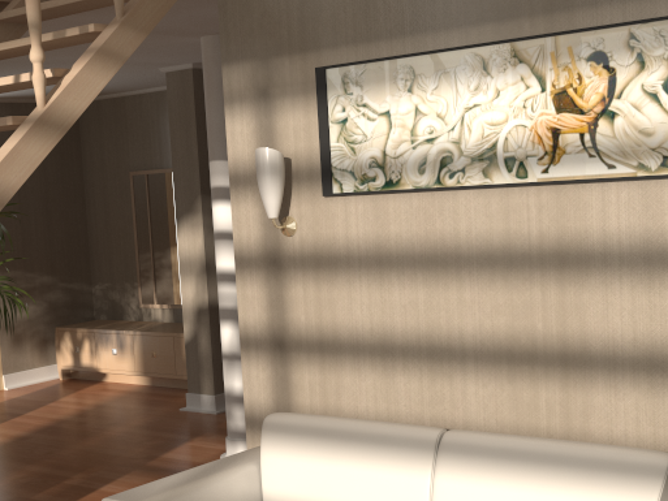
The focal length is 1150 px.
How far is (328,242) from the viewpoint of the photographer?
4.48 metres

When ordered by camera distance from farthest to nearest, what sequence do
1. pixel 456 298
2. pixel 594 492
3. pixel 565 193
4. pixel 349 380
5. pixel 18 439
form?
pixel 18 439, pixel 349 380, pixel 456 298, pixel 565 193, pixel 594 492

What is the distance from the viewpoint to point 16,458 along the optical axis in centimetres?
682

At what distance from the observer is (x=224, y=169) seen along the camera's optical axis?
6.42 m

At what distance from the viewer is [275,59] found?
179 inches

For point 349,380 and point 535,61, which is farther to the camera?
point 349,380

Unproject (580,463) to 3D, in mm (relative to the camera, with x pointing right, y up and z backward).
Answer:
(717, -629, -3473)

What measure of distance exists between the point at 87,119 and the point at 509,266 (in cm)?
665

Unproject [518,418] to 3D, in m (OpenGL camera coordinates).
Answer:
(0.63, -0.58, -4.07)

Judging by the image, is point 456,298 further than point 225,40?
No

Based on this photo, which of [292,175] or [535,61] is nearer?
[535,61]

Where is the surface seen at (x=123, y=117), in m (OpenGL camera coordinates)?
(-1.79, 1.13, -9.73)

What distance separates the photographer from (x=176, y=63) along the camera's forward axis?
768 centimetres

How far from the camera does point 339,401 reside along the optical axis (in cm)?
451

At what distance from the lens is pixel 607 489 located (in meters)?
3.41

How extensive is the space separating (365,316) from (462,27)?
1.12m

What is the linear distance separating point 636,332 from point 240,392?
123 inches

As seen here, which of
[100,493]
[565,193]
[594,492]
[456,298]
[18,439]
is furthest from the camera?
[18,439]

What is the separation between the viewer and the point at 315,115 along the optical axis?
14.6 feet

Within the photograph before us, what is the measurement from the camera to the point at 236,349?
255 inches

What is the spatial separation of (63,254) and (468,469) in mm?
6821

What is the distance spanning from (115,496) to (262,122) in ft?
5.39

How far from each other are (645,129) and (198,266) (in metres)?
4.63
